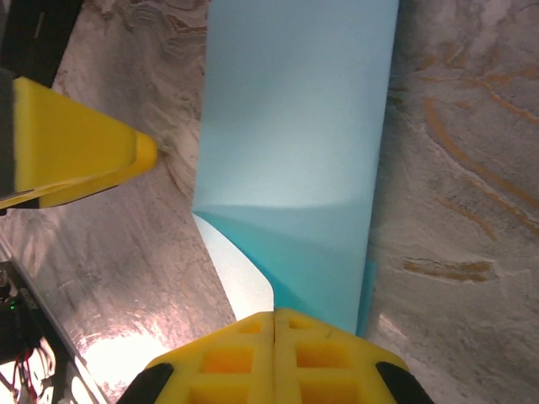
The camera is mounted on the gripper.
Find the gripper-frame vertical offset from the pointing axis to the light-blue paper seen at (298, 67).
Up: 6.5 centimetres

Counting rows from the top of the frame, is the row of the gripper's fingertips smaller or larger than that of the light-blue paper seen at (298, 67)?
Larger

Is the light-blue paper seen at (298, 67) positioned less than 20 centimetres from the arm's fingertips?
Yes

